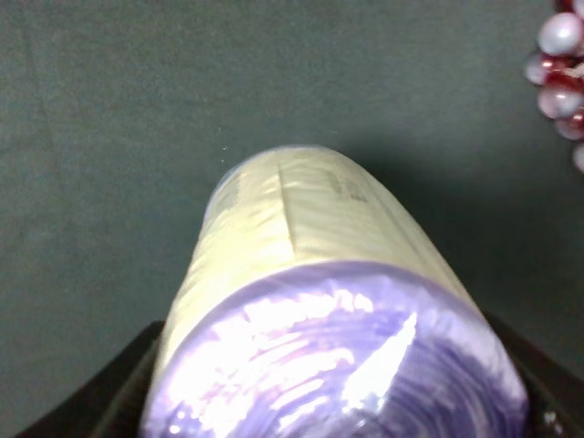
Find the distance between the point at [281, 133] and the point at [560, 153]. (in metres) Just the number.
0.148
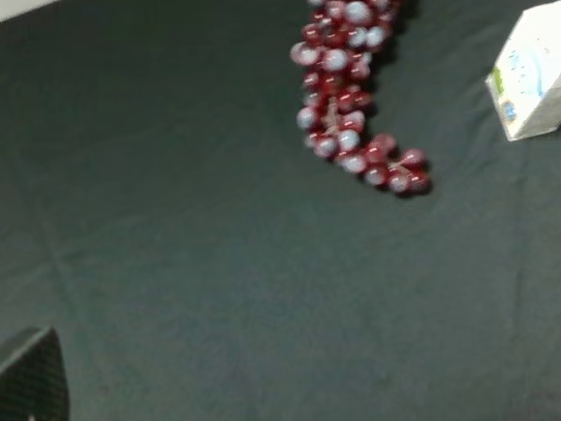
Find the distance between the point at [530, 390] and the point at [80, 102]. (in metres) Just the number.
0.446
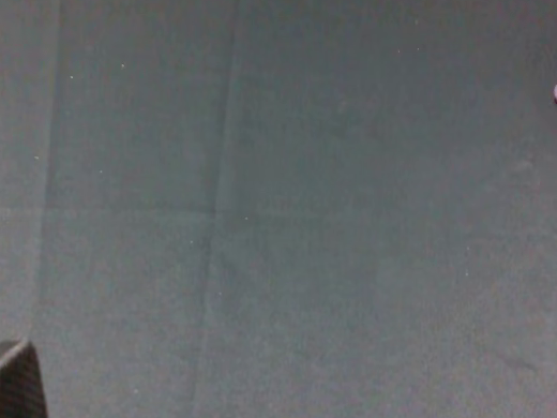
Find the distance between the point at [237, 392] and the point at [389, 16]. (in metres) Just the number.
0.318
